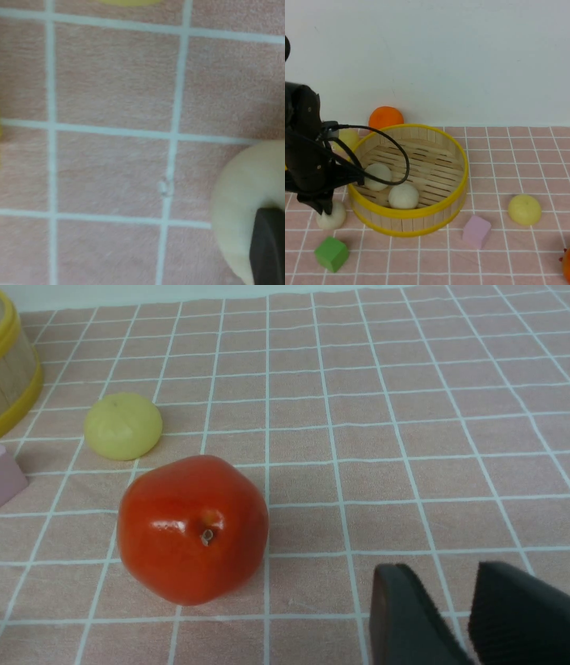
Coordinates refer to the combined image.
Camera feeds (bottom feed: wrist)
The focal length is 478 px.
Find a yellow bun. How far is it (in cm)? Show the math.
Pixel: (123, 426)
Endpoints: (84, 427), (162, 427)
Span in pixels = 162 - 84 = 78 px
Physical span ≈ 5.5 cm
Distance = focal length · physical span / span in pixels = 478 · 5.5 / 78 = 33.7 cm
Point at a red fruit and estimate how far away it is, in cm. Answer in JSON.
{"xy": [192, 529], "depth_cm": 21.7}
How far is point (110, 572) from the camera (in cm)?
28.8
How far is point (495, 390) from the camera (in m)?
0.385
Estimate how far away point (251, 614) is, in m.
0.262
